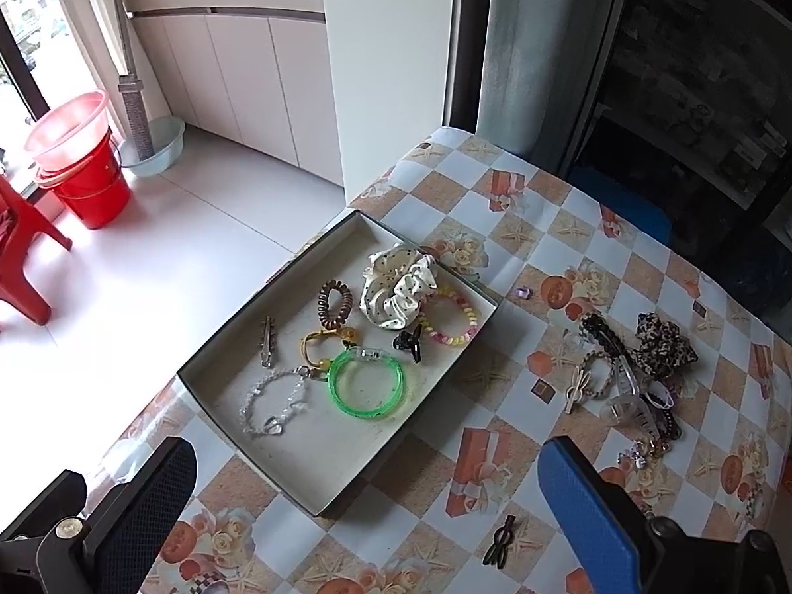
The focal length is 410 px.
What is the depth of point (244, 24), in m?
0.854
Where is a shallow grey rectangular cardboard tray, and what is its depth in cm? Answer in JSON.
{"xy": [323, 448], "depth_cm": 39.7}
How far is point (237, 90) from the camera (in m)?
1.126
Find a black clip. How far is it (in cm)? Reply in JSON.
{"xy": [495, 555], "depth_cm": 34.0}
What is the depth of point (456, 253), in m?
0.506
